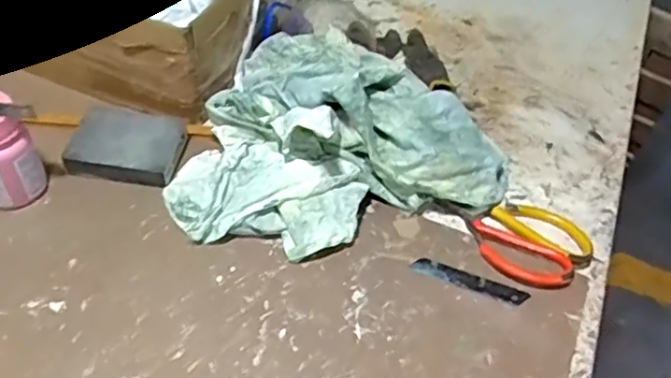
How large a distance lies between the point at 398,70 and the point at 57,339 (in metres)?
0.394

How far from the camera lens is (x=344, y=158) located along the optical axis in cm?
60.6

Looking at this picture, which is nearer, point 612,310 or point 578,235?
point 578,235

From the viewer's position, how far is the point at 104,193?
23.89 inches

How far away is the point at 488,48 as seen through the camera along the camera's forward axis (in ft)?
2.727

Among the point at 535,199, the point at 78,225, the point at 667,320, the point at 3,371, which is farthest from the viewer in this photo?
the point at 667,320

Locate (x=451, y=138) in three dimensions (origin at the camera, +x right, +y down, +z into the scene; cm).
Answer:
(11.0, -4.7, 59.5)

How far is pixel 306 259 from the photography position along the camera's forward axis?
1.842 feet

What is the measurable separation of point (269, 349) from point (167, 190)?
0.183m

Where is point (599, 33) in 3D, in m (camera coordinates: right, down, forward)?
(0.357, -0.210, 0.852)

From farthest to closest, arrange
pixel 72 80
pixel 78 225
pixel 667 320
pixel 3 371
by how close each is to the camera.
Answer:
pixel 667 320
pixel 72 80
pixel 78 225
pixel 3 371

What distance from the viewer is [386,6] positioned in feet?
2.942

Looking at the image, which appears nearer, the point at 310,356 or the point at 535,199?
the point at 310,356

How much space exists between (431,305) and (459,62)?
381mm

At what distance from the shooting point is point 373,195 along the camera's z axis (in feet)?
1.974

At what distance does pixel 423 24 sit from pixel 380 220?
38.7 cm

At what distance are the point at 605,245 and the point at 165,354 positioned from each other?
411 millimetres

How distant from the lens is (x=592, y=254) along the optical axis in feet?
1.935

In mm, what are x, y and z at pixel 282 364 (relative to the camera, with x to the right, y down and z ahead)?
(-41, 136, 489)

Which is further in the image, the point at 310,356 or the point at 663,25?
the point at 663,25

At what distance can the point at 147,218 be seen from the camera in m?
0.587

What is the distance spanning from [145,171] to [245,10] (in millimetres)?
228

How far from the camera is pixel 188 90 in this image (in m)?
0.658
